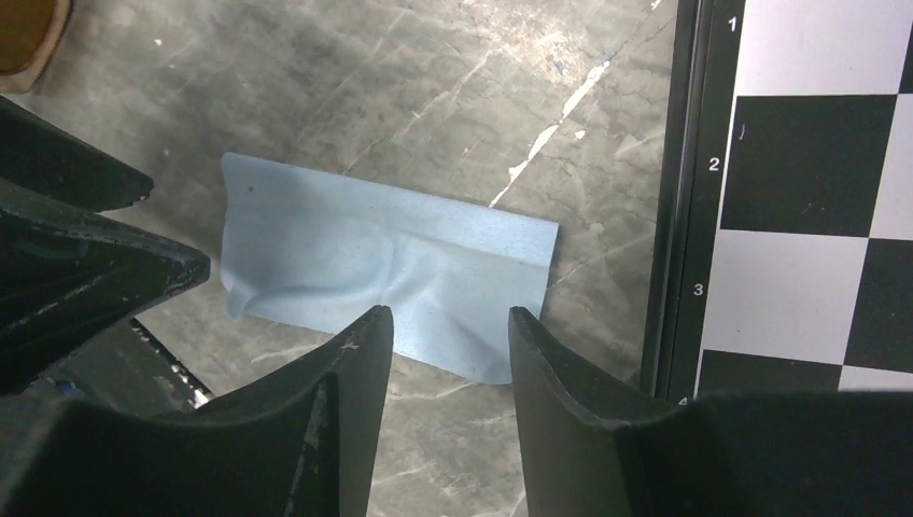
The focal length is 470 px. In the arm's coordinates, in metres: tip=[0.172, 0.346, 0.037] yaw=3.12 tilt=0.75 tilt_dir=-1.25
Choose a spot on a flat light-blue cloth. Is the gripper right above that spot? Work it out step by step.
Flat light-blue cloth: pixel (378, 253)
Spot straight below the gripper: (471, 294)
Error right in the picture ~ -0.037 m
Error up in the picture ~ 0.013 m
Picture right, in the arm's axes = (cos(yaw), sin(yaw)) = (cos(3.12), sin(3.12)) = (-1.000, 0.022)
Picture up, in the arm's axes = (-sin(yaw), cos(yaw)) = (-0.022, -1.000)
Move = error right * picture right + error up * picture up = -0.037 * (-1.000, 0.022) + 0.013 * (-0.022, -1.000) = (0.037, -0.014) m
Target = tip + move = (0.172, 0.346) + (0.037, -0.014) = (0.209, 0.332) m
Distance to move = sqrt(0.037**2 + (-0.014)**2) = 0.040 m
Lined up (within 0.02 m)? 0.040 >= 0.02, so no
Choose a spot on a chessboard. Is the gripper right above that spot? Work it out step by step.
Chessboard: pixel (819, 194)
Spot straight below the gripper: (471, 294)
Error right in the picture ~ 0.101 m
Error up in the picture ~ 0.039 m
Picture right, in the arm's axes = (cos(yaw), sin(yaw)) = (cos(3.12), sin(3.12)) = (-1.000, 0.022)
Picture up, in the arm's axes = (-sin(yaw), cos(yaw)) = (-0.022, -1.000)
Move = error right * picture right + error up * picture up = 0.101 * (-1.000, 0.022) + 0.039 * (-0.022, -1.000) = (-0.102, -0.037) m
Target = tip + move = (0.172, 0.346) + (-0.102, -0.037) = (0.070, 0.309) m
Distance to move = sqrt((-0.102)**2 + (-0.037)**2) = 0.109 m
Lined up (within 0.02 m)? 0.109 >= 0.02, so no
